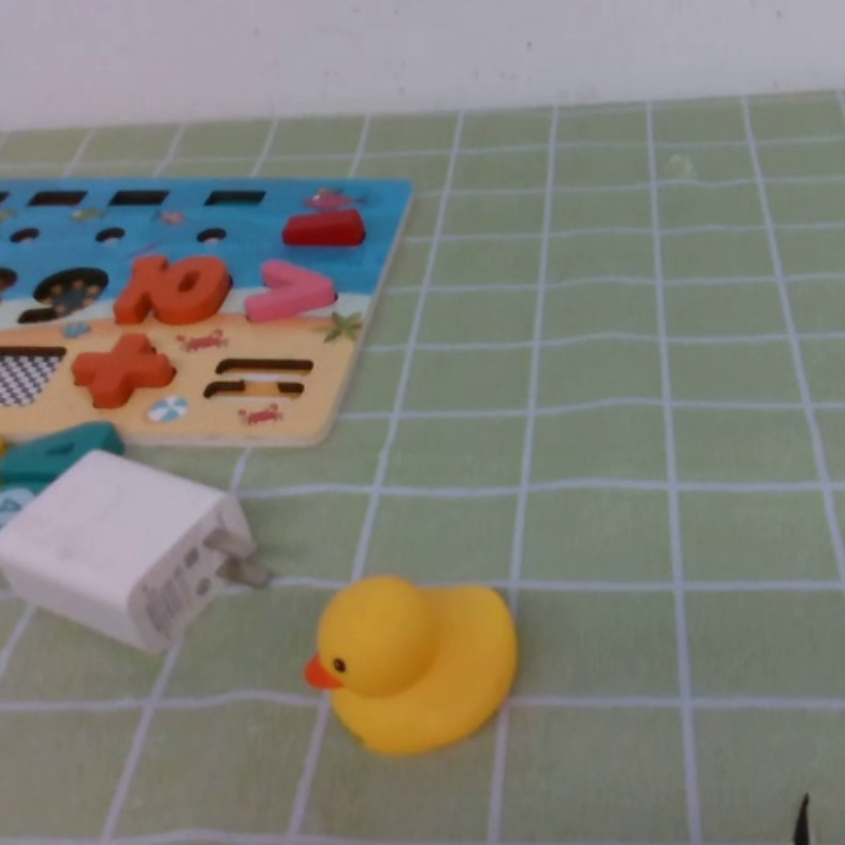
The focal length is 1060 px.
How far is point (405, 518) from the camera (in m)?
0.346
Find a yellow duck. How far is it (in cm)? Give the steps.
Position in the image: (416, 661)
Edge pixels: (316, 656), (511, 679)
Size in pixels = √((511 - 316)² + (679 - 656)²) = 196 px
Real size ≈ 5.3 cm
Depth = focal length × real size / size in pixels = 1060 × 5.3 / 196 = 28.7 cm
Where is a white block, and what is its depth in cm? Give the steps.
Position in the image: (108, 553)
Edge pixels: (90, 628), (155, 470)
Size in pixels = √((155 - 90)² + (628 - 470)²) = 171 px
Real size ≈ 5.0 cm
Depth = focal length × real size / size in pixels = 1060 × 5.0 / 171 = 31.0 cm
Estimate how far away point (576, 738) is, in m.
0.287
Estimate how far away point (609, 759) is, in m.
0.282
